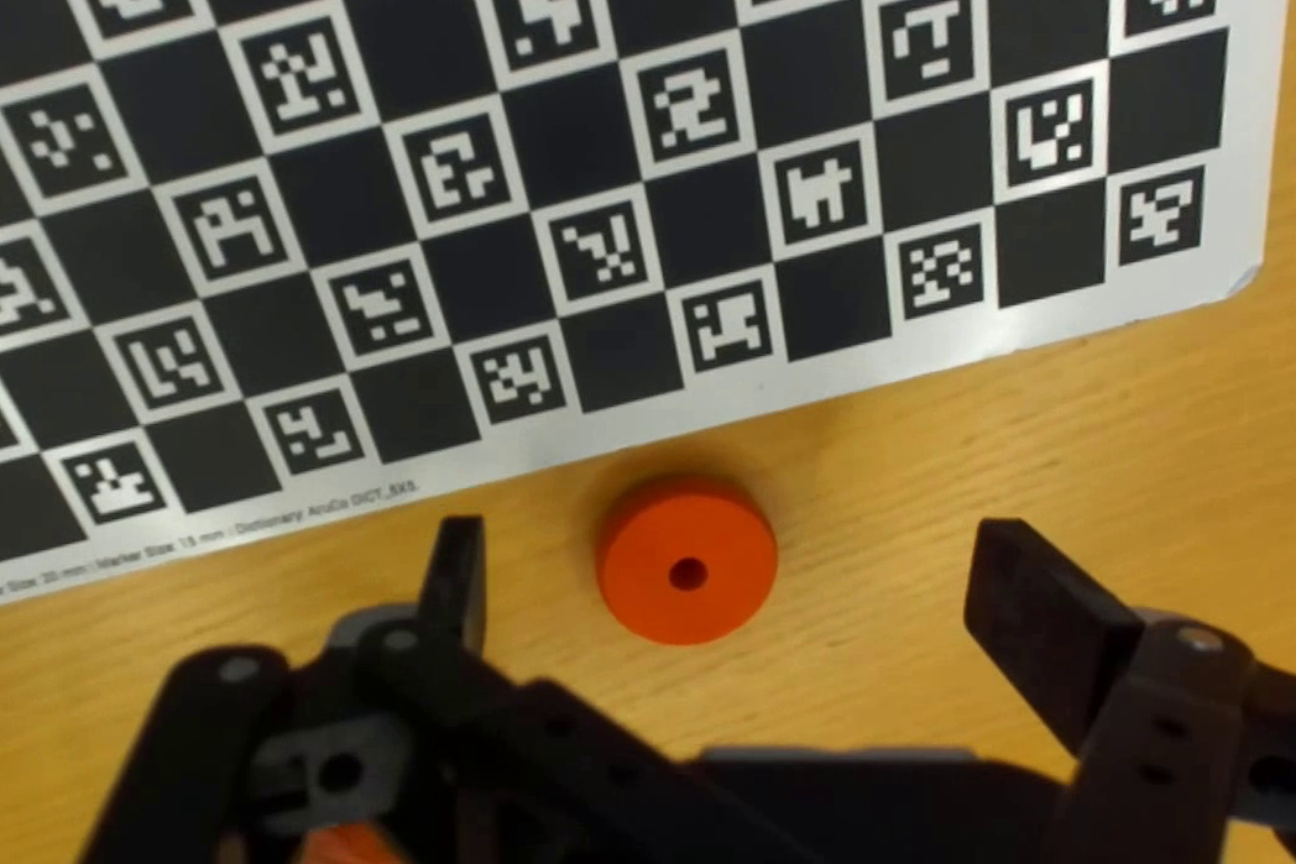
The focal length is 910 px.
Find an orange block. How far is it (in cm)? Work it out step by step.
Location: (688, 535)
Endpoints: (595, 568), (776, 550)
Size in pixels = sqrt((776 - 595)^2 + (568 - 550)^2) = 182 px
Actual size: about 3.7 cm
Distance = focal length * actual size / size in pixels = 910 * 3.7 / 182 = 18.5 cm
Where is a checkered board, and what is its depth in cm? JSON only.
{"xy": [489, 277], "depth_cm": 16.1}
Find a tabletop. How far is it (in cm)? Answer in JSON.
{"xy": [1187, 469], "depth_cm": 19.3}
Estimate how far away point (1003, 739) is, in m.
0.219
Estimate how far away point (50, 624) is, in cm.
19.3
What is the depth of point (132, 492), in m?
0.174
